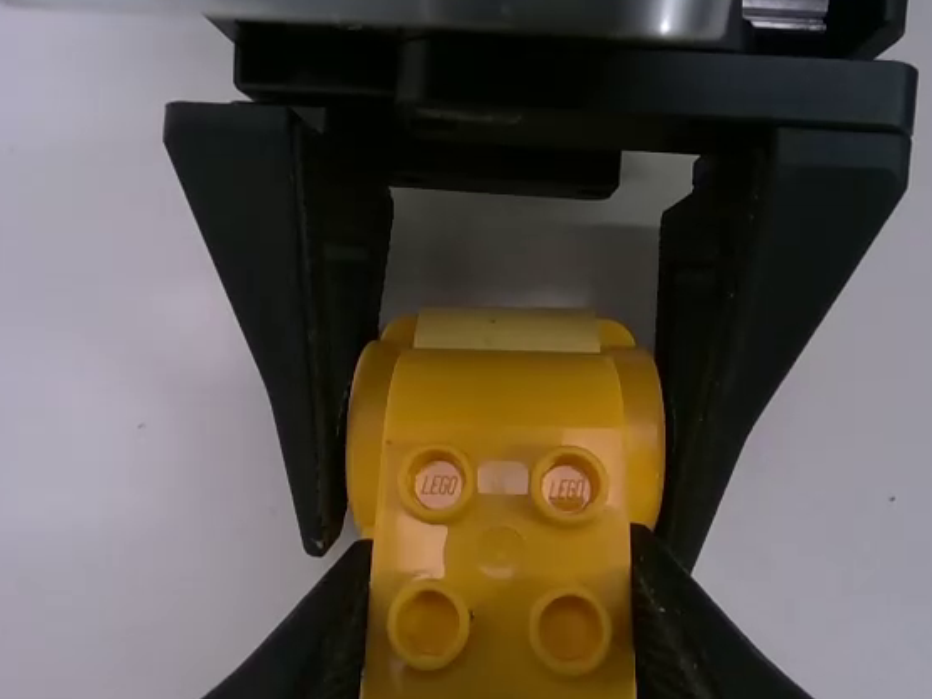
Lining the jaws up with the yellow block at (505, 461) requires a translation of 2 millimeters to the right and 20 millimeters up.
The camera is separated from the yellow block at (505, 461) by 85 millimeters.
